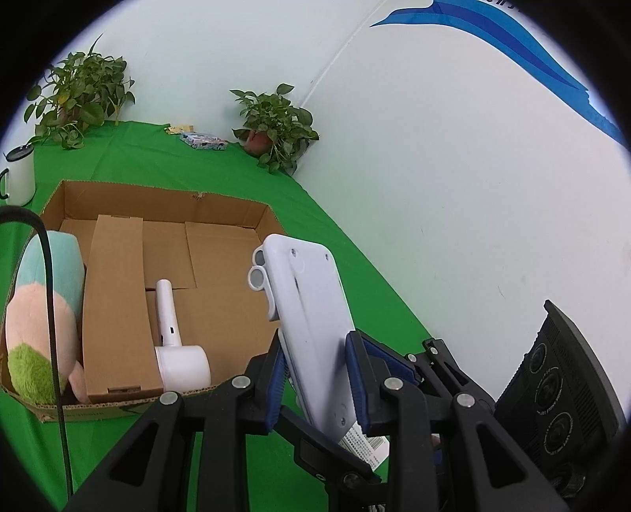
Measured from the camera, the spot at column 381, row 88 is 30 inches away.
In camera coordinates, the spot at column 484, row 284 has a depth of 22 inches.
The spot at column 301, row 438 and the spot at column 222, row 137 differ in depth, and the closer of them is the spot at column 301, row 438.
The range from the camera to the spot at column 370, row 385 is 3 inches.
